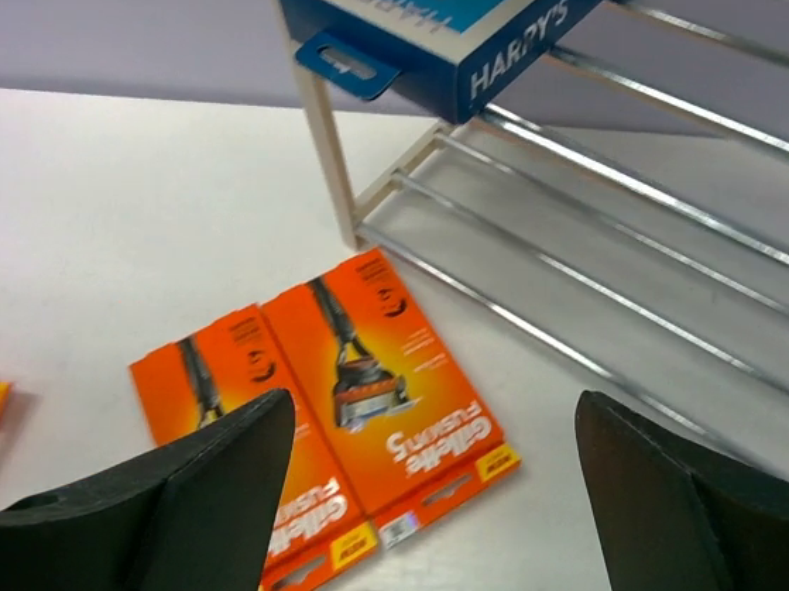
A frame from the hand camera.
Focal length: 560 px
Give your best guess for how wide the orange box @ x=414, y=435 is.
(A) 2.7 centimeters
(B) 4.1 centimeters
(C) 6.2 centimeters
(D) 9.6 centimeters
D
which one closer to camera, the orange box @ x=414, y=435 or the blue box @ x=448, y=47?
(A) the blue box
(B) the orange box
A
